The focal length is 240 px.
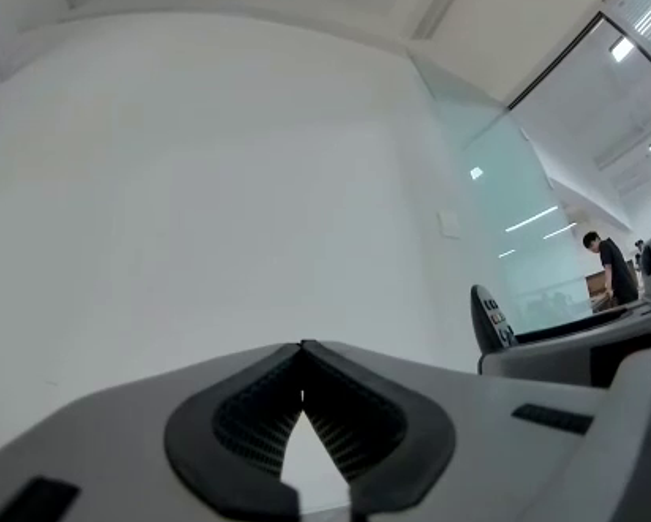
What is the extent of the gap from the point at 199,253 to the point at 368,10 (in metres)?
2.454

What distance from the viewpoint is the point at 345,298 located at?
1.845 ft

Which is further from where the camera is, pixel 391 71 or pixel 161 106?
pixel 391 71

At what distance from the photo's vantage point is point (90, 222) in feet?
1.296

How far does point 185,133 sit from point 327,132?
16.95 inches

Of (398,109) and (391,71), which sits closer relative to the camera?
(398,109)

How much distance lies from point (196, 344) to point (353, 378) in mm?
464

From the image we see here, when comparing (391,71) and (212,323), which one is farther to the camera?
(391,71)

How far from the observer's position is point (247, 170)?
0.561 metres

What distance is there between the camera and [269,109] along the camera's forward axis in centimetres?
63.8

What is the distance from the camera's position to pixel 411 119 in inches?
33.87

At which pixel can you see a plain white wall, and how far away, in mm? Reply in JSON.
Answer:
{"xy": [185, 174], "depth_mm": 502}

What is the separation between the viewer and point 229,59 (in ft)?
2.143

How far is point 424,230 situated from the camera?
70.2 centimetres

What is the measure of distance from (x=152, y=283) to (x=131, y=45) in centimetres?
99.5

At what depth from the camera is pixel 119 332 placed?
1.239ft

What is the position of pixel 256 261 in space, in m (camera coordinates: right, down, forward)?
(-0.151, 0.004, 0.513)

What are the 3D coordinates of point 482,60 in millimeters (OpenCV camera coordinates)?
(1239, -1435, 1269)
